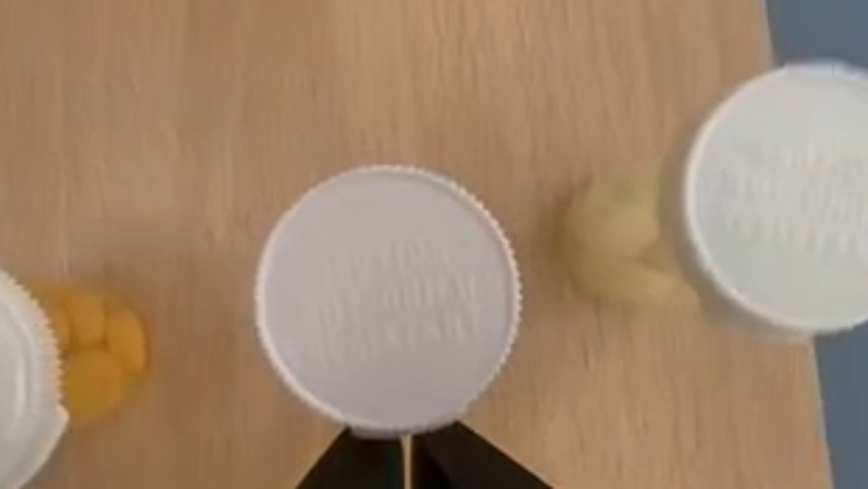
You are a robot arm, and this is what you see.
how wide is the bottle at [386, 297], more than 7 centimetres? Answer: no
